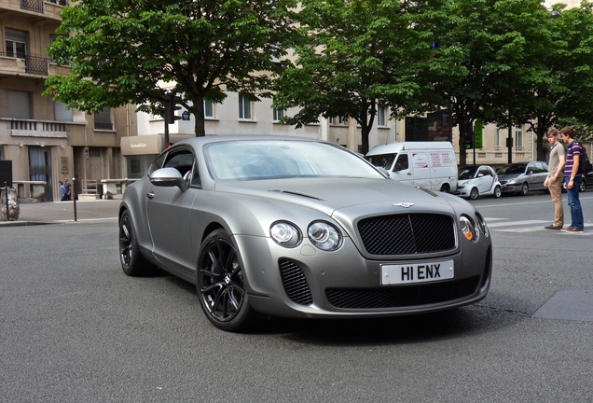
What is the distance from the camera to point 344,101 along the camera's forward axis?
1167 inches

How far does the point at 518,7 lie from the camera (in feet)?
107

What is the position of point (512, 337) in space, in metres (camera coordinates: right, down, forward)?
(1.43, 0.90, 4.56)

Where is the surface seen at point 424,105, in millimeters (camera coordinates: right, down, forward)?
(5886, -4388, 31609)

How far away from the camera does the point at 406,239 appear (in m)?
4.35

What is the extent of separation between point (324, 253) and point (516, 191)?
2943 centimetres

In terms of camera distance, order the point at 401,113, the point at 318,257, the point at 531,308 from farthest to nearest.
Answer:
the point at 401,113 → the point at 531,308 → the point at 318,257

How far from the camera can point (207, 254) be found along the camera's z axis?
4996 mm

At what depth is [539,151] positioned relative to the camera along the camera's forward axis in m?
41.2

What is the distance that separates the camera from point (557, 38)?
36438 mm

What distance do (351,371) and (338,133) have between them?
40433mm

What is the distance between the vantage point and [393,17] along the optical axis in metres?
28.5

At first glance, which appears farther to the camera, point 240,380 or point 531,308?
point 531,308

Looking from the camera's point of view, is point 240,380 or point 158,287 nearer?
point 240,380

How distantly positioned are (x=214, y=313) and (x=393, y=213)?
1491 millimetres

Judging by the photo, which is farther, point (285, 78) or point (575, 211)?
point (285, 78)

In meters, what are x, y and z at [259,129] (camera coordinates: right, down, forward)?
(-2.12, -4.15, 39.56)

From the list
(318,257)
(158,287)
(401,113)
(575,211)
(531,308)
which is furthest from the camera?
(401,113)

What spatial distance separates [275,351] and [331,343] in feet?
1.27

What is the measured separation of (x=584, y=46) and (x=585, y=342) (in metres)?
35.9

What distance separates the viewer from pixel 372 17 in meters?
28.5

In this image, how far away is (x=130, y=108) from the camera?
125 ft

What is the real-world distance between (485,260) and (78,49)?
1833 centimetres
